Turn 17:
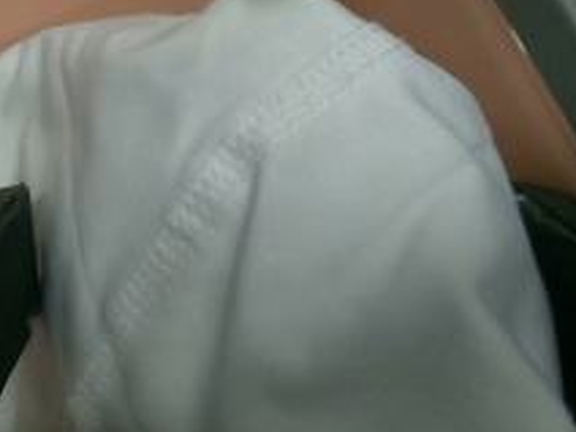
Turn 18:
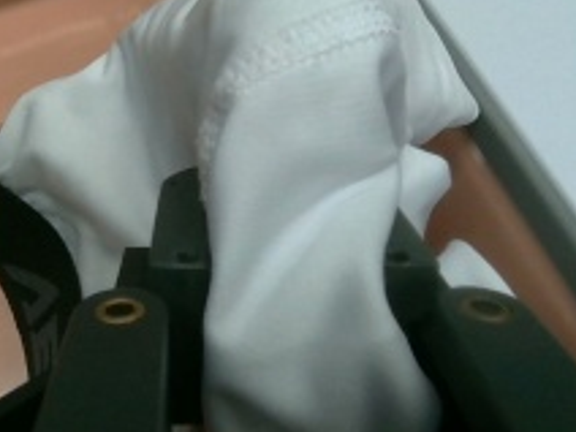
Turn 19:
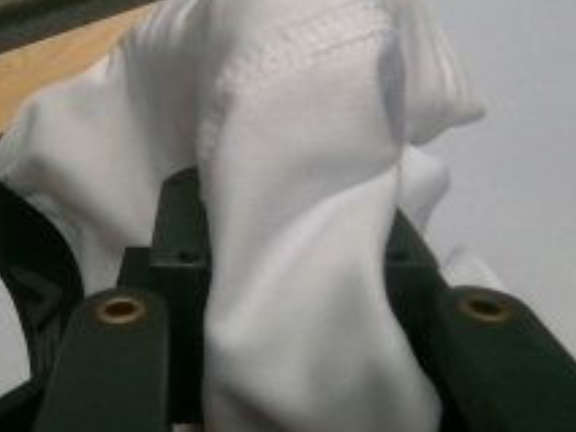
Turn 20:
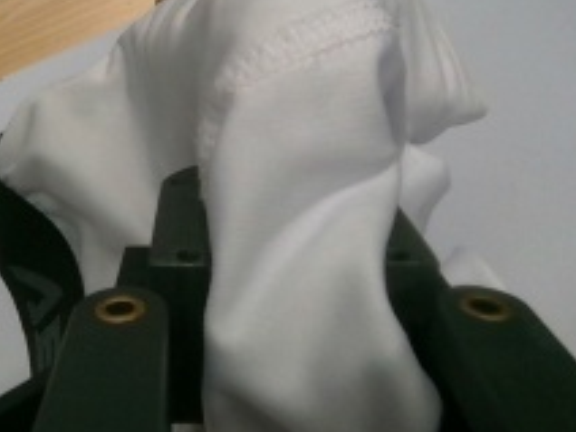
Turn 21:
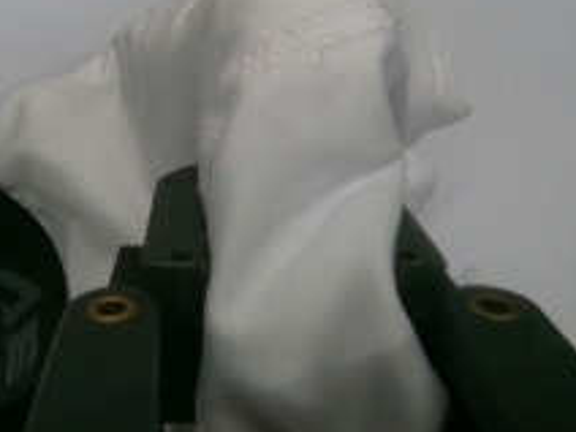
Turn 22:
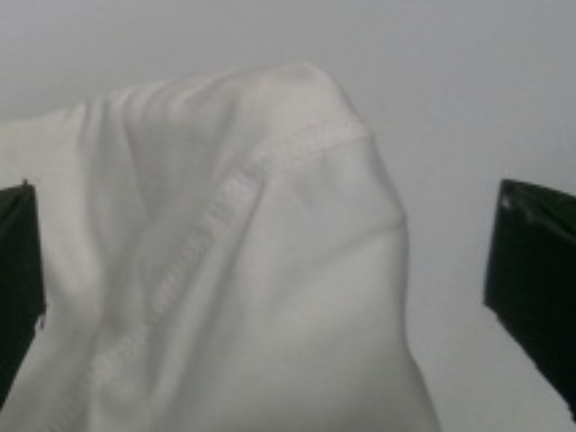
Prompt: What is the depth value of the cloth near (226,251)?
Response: 9.6 centimetres

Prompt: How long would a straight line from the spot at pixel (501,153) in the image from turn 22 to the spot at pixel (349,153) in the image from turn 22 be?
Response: 16.3 centimetres

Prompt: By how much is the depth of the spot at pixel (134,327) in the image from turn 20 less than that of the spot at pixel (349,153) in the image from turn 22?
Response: 3.6 centimetres

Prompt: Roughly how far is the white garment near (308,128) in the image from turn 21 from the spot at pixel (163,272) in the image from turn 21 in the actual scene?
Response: 2.8 centimetres

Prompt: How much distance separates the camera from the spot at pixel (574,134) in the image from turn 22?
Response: 26.5 centimetres

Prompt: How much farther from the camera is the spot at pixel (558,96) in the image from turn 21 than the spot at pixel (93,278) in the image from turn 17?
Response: 17.2 centimetres

